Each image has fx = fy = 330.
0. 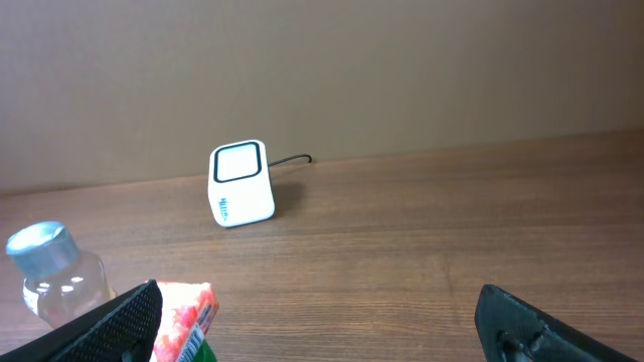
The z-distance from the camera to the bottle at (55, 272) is 0.203 m.
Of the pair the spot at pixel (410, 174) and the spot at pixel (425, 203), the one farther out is the spot at pixel (410, 174).
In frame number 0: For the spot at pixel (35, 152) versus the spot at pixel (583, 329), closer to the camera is the spot at pixel (583, 329).
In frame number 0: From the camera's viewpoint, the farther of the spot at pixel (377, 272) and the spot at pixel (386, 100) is the spot at pixel (386, 100).
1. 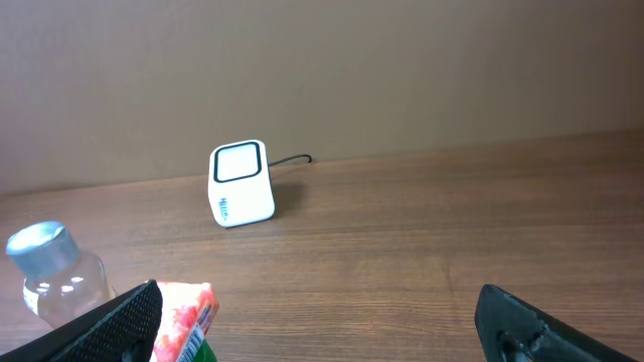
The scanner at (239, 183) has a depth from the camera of 0.464 m.
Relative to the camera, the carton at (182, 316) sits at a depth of 0.193 m.
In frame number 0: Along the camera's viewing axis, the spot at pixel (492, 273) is 0.323 m out.
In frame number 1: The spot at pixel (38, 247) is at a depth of 0.196 m.
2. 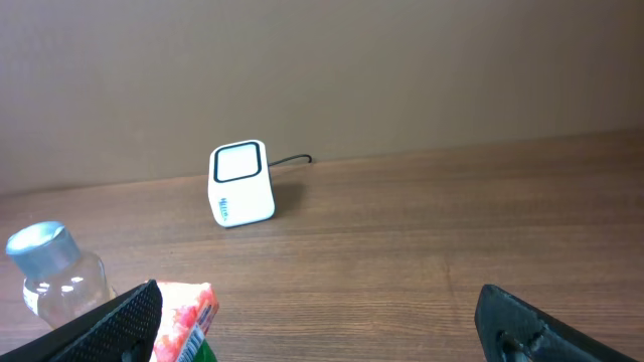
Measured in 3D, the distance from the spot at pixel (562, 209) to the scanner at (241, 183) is 0.412 m.
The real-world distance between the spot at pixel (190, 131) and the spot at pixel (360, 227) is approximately 0.398 m.
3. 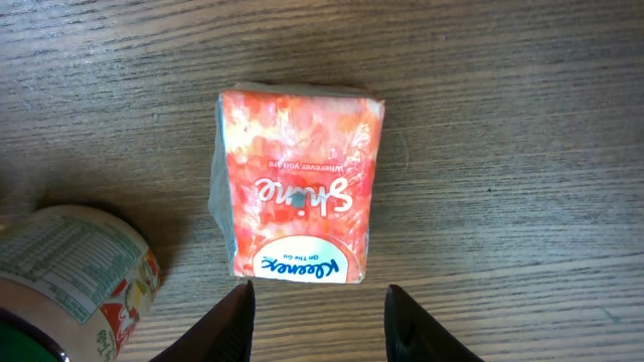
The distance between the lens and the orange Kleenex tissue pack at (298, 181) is 0.100 m.
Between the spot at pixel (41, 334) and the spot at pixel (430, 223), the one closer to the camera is the spot at pixel (41, 334).
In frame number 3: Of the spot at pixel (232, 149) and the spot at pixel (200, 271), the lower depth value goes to the spot at pixel (232, 149).
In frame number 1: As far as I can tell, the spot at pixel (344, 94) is 0.572 m from the camera.
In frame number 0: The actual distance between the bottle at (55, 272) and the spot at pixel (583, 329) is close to 0.385 m.
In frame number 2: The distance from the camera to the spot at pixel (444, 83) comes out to 0.548 m.
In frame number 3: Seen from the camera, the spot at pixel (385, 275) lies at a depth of 0.160 m.
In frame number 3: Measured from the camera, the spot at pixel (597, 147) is 0.133 m away.
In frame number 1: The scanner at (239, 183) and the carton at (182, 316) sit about 0.283 m from each other.
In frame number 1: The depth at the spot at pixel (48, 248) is 0.199 m.
